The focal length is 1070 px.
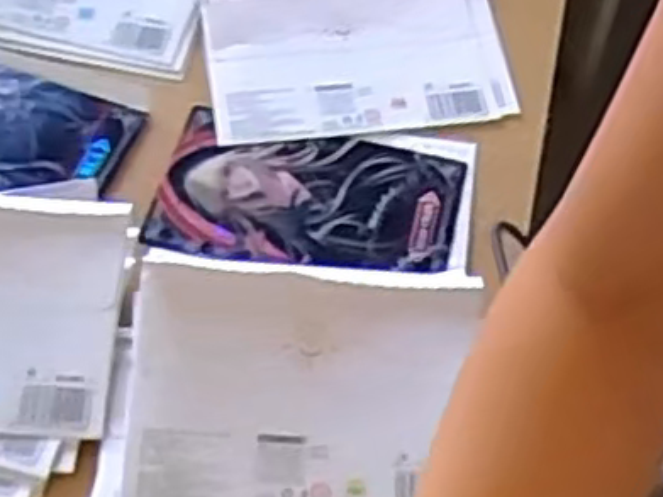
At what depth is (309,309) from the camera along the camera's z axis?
21.60 inches

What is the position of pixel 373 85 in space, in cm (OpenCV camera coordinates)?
(2.6, -10.2, 66.8)

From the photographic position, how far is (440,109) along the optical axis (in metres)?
0.663

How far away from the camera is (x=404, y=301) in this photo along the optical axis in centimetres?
55.5

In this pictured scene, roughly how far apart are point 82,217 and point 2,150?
0.101m

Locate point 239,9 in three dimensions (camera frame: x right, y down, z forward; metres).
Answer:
(-0.060, -0.157, 0.692)

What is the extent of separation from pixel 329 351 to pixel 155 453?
10.0 cm

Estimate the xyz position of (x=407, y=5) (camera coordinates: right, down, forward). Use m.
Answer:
(0.050, -0.160, 0.701)

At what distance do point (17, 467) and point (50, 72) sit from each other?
26.0cm

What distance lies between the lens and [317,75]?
67.0 cm

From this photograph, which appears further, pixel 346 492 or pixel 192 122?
pixel 192 122

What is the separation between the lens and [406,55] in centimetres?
68.1

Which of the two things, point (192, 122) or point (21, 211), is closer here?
point (21, 211)

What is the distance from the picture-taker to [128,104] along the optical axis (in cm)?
66.2

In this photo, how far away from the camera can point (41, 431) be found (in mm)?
538

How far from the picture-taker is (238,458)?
526 millimetres

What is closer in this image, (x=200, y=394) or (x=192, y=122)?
(x=200, y=394)

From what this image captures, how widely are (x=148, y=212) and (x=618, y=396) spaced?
1.148 feet

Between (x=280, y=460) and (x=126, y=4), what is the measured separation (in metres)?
0.332

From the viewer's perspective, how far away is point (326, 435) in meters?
0.533

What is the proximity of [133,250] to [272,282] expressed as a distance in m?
0.087
